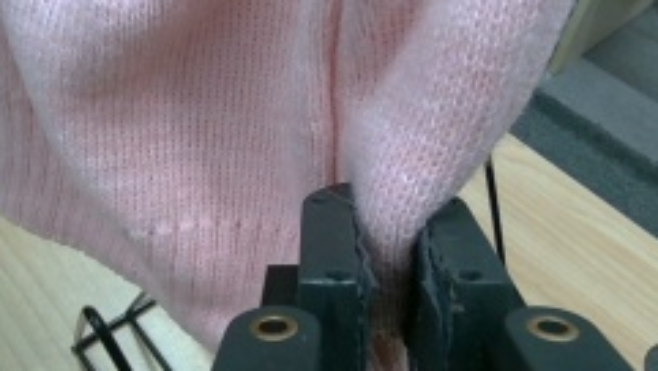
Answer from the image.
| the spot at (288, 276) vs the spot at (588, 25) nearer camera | spot at (288, 276) |
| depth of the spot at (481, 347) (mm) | 75 |
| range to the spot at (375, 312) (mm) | 96 |
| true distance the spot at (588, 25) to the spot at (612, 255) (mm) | 1199 |
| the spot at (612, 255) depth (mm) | 402 |
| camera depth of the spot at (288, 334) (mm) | 68 |
